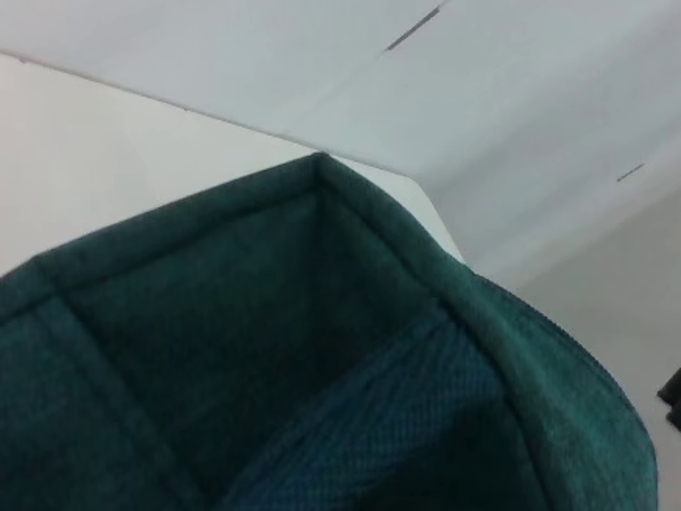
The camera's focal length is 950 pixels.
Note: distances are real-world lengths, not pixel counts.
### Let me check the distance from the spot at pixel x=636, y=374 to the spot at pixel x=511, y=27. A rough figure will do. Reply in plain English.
Straight line: 91 cm.

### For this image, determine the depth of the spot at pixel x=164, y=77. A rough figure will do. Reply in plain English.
Maybe 54 cm.

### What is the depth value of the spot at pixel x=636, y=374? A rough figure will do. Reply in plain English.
It's 145 cm away.

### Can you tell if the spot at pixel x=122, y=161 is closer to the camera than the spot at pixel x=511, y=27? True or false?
True

